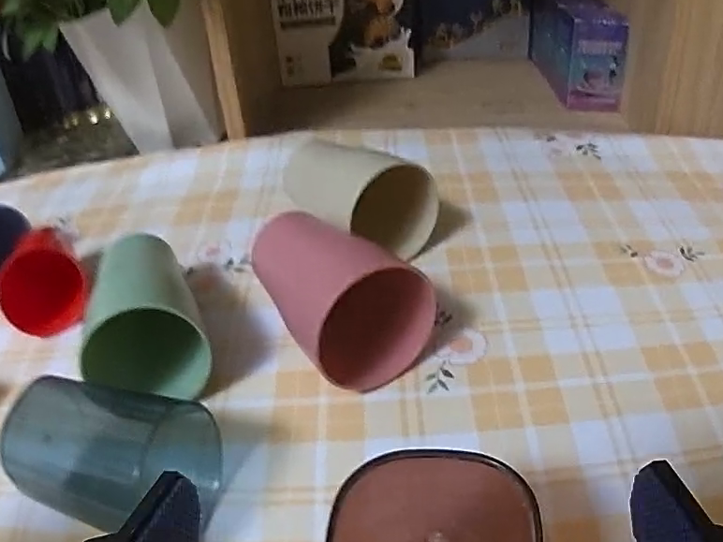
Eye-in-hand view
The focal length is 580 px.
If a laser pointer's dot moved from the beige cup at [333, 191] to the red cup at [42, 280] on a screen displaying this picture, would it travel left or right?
left
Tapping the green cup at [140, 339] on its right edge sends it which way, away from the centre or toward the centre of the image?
away from the centre
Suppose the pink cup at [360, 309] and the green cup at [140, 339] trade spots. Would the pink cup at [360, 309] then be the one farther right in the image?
no
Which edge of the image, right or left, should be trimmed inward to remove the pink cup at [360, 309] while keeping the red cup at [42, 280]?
right
